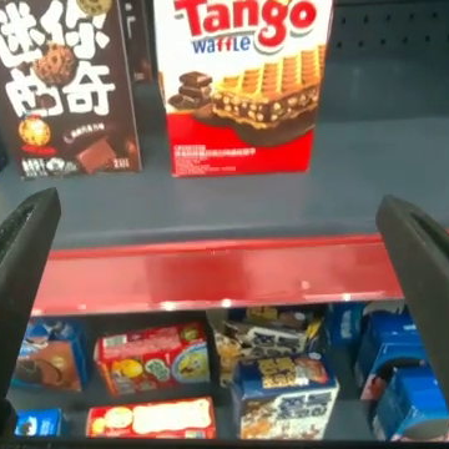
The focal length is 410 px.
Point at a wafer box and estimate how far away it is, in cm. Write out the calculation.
Position in the image: (242, 81)
Endpoints: (160, 88), (321, 88)
Span in pixels = 321 - 160 = 161 px
Real span ≈ 10.0 cm
Depth = focal length · real span / span in pixels = 410 · 10.0 / 161 = 25.5 cm
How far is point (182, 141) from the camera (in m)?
0.276
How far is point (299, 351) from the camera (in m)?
0.500
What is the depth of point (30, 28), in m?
0.237
